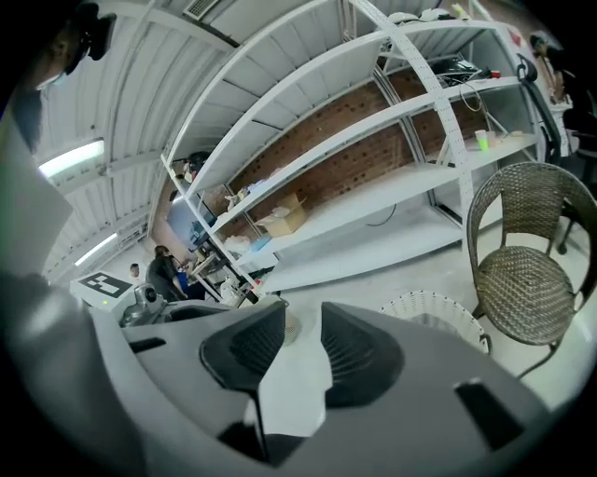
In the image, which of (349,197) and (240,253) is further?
(240,253)

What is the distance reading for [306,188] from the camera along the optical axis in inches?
57.41

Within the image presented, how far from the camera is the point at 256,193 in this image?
0.901 meters

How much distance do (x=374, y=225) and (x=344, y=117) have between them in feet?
3.500

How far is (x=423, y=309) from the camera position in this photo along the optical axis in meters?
0.418

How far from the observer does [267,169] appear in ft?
4.754

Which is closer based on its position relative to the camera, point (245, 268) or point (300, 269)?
point (300, 269)

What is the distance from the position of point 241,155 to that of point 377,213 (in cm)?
144.0

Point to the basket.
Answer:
[435,313]

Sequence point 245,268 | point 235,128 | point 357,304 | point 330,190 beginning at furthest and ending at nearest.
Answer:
1. point 245,268
2. point 330,190
3. point 357,304
4. point 235,128

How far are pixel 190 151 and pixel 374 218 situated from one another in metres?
2.057

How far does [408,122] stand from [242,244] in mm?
1904

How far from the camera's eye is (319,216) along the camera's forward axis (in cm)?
112.9

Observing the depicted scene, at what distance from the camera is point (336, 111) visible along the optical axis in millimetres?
1004

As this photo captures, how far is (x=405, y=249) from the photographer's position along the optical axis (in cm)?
87.2

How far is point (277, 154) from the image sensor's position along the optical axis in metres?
1.341

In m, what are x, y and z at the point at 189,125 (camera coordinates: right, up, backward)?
(-0.911, 0.884, -0.772)

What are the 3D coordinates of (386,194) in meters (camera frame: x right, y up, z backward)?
(0.511, 0.249, -0.772)
